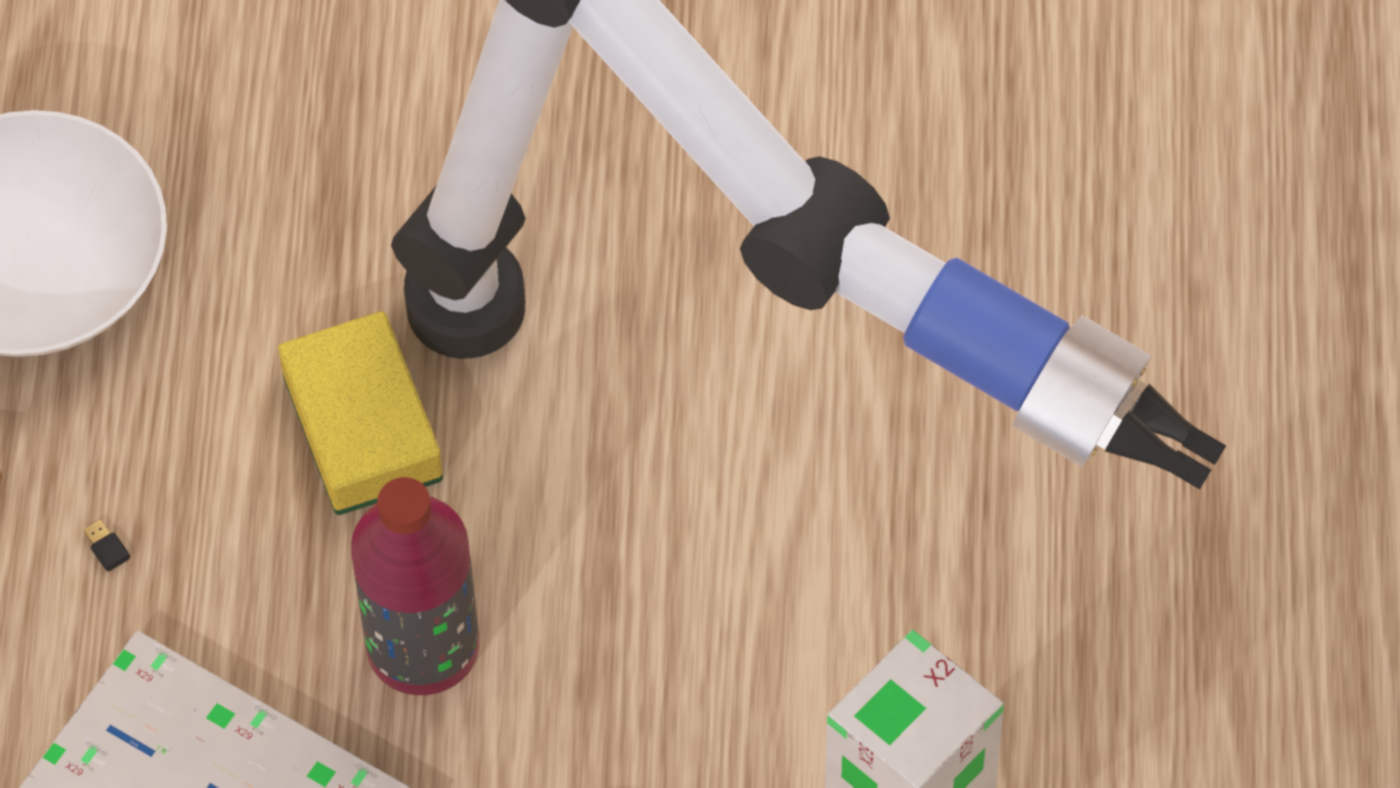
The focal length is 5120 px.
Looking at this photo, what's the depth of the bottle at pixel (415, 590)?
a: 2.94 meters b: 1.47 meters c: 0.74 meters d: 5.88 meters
a

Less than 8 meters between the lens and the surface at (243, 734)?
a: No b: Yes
b

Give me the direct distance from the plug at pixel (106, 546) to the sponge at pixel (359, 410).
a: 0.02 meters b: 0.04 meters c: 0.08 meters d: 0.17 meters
d

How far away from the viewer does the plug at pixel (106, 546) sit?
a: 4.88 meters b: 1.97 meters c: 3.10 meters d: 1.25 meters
c

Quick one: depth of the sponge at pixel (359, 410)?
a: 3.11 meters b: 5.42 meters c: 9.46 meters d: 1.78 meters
a

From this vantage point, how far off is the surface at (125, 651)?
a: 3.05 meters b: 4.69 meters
a

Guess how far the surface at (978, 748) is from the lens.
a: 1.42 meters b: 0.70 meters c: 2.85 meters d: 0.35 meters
c

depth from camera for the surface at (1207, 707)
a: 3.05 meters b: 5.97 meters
a

